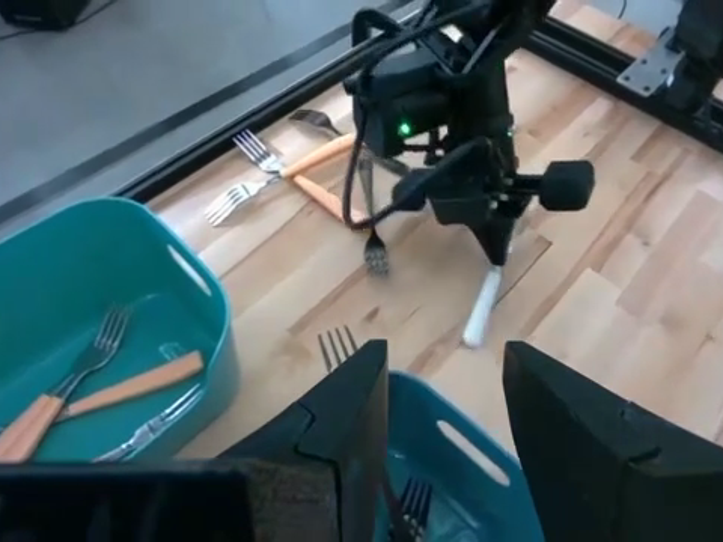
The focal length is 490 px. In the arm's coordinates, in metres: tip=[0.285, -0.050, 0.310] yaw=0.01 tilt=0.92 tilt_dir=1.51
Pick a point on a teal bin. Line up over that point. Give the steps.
Teal bin: at (12, 310)
Going straight down, the gripper lands at: (377, 520)
Offset right in the image ≈ -0.302 m
Offset up in the image ≈ 0.141 m
Image right, in the arm's axes = (cos(yaw), sin(yaw)) = (cos(0.01), sin(0.01)) = (1.000, 0.010)
Image up, in the arm's axes = (-sin(yaw), cos(yaw)) = (-0.010, 1.000)
Move = offset right × image right + offset up × image up = -0.302 × (1.000, 0.010) + 0.141 × (-0.010, 1.000) = (-0.303, 0.138) m
Target = tip + move = (0.285, -0.050) + (-0.303, 0.138) = (-0.018, 0.088) m
Distance to move = √((-0.303)² + 0.138²) = 0.333 m
Already lined up (within 0.02 m)? 0.333 ≥ 0.02, so no
